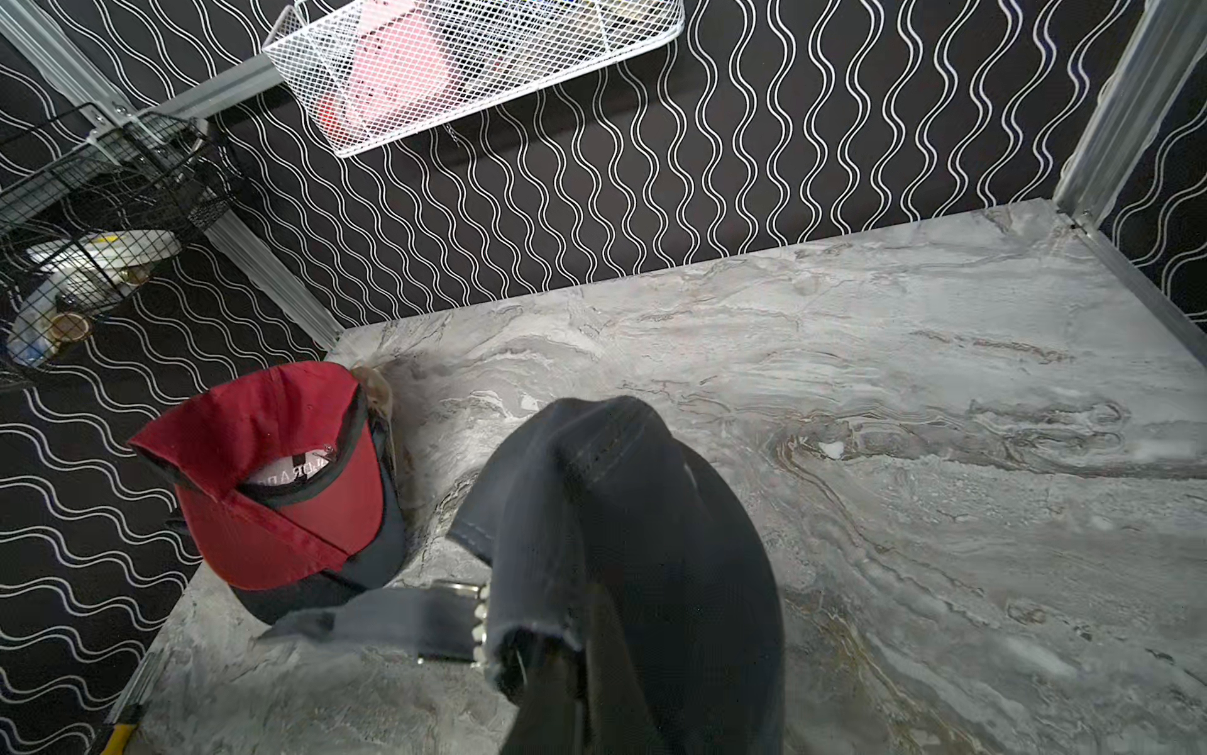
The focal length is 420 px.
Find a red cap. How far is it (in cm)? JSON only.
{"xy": [274, 415], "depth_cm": 48.4}
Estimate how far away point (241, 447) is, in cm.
45.5
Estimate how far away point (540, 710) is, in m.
0.062
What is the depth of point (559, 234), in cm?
66.5
